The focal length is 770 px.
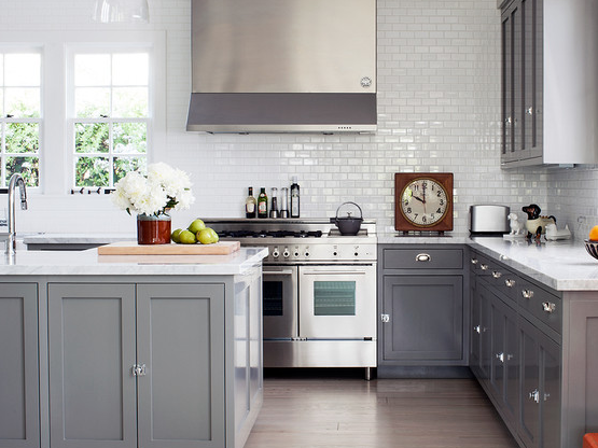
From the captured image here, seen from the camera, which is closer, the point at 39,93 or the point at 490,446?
the point at 490,446

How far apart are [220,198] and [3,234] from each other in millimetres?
1792

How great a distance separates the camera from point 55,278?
132 inches

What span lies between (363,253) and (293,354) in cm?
86

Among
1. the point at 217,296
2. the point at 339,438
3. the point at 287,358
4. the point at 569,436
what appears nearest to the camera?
the point at 569,436

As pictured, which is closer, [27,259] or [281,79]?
[27,259]

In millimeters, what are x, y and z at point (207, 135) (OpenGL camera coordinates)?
(-703, 690, -6096)

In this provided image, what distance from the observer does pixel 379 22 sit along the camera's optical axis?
232 inches

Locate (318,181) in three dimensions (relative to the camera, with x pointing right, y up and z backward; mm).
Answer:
(155, 330, -6018)

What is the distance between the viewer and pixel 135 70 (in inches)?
244

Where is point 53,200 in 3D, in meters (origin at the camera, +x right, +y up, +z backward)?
(-1.89, 0.18, -6.19)

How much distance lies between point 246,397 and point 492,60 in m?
3.44

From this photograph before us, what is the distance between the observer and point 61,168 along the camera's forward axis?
620cm

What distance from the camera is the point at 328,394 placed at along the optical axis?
4945 millimetres

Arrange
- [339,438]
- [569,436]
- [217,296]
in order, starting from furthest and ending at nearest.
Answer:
1. [339,438]
2. [217,296]
3. [569,436]

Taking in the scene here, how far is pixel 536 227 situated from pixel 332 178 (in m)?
1.67

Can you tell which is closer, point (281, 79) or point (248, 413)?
point (248, 413)

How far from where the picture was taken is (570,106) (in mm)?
4376

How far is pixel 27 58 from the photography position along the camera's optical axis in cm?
627

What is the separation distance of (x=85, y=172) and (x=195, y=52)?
136 cm

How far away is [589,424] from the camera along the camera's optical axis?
2717mm

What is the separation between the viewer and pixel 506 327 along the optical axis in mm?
3900

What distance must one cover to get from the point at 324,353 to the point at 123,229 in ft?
6.19
